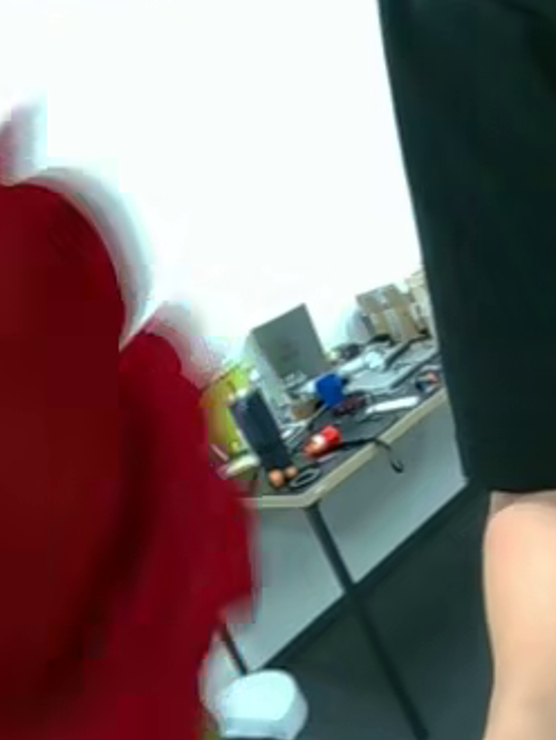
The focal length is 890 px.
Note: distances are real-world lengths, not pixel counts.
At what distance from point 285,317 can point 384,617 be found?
104.3 centimetres

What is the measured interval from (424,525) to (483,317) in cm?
310.6

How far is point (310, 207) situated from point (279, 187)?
14.0 centimetres

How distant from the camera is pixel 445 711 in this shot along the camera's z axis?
220.8 cm

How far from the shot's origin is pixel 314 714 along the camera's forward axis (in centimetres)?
247.6

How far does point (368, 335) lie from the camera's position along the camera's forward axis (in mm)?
3210

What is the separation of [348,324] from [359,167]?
58.3 cm

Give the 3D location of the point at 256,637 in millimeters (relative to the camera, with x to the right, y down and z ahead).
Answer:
(-70, 872, 2788)

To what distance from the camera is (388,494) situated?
3.249 metres

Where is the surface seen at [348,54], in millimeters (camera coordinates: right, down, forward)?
(254, -1120, 3322)

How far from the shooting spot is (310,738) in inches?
92.73

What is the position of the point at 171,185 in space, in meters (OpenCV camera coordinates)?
(-0.328, -0.562, 2.814)

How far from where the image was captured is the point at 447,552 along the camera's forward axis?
124.05 inches

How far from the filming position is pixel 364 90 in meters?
3.347

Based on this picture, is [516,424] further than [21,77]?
No

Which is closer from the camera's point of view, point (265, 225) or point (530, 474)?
point (530, 474)

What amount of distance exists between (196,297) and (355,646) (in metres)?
1.223

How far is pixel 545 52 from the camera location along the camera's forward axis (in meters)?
0.293

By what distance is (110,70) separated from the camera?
275.0cm

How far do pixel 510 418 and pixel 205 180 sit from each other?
265.9cm
